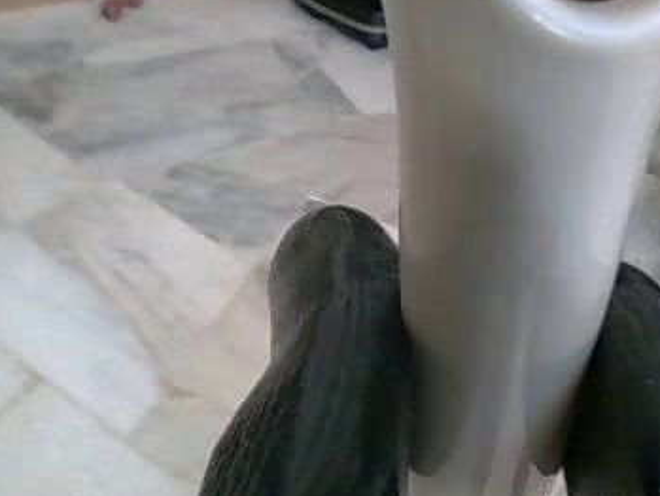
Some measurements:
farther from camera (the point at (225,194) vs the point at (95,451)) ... the point at (225,194)
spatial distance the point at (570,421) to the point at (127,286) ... 102 centimeters
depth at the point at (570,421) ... 8 centimeters
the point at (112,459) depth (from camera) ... 89 centimeters
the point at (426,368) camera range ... 8 centimeters
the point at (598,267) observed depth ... 7 centimeters
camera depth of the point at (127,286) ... 106 centimeters
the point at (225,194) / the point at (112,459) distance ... 47 centimeters
